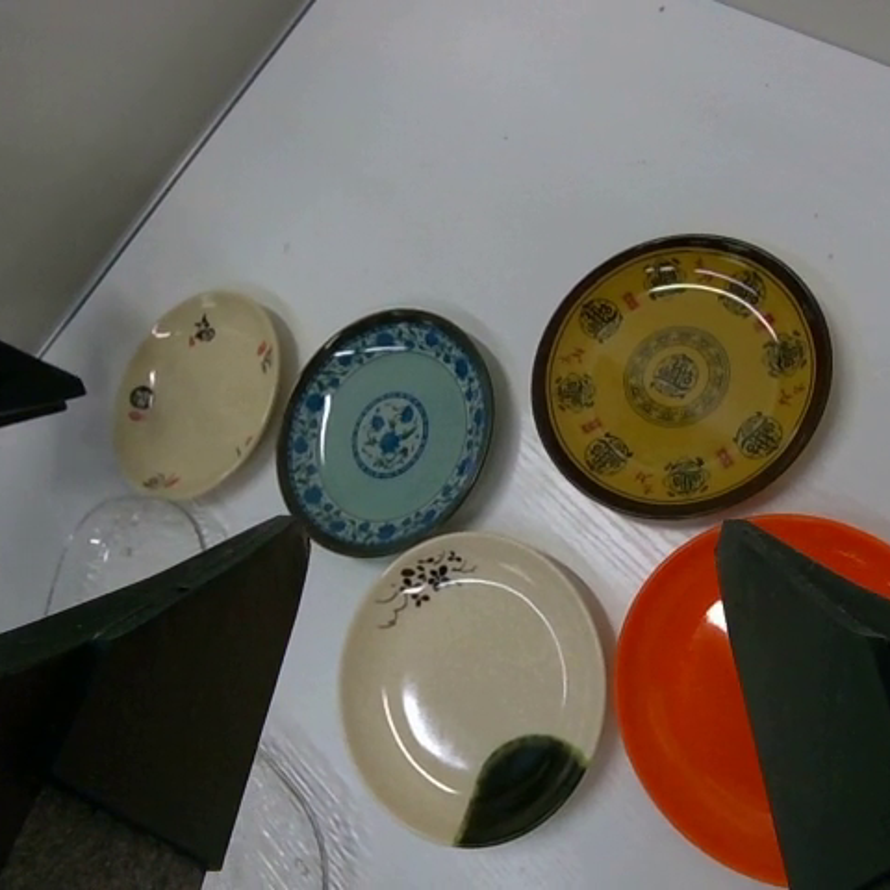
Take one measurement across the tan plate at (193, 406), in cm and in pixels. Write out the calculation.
Actual size ≈ 15.1 cm
Edge pixels: (148, 493), (245, 298)
Size in the image = √((245 - 148)² + (493 - 298)²) = 218 px
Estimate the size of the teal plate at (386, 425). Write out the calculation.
Actual size ≈ 15.1 cm
Edge pixels: (346, 554), (427, 313)
Size in the image = √((427 - 346)² + (554 - 313)²) = 254 px
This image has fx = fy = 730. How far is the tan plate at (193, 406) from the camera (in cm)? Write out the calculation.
Distance = focal length × actual size / size in the image = 730 × 15.1 / 218 = 50.6 cm
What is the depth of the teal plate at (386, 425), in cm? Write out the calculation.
Distance = focal length × actual size / size in the image = 730 × 15.1 / 254 = 43.4 cm
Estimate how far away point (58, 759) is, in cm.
7.4
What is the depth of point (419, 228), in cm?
47.9
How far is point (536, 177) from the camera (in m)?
0.452
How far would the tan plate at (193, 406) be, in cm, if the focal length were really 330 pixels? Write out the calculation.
Distance = focal length × actual size / size in the image = 330 × 15.1 / 218 = 22.9 cm
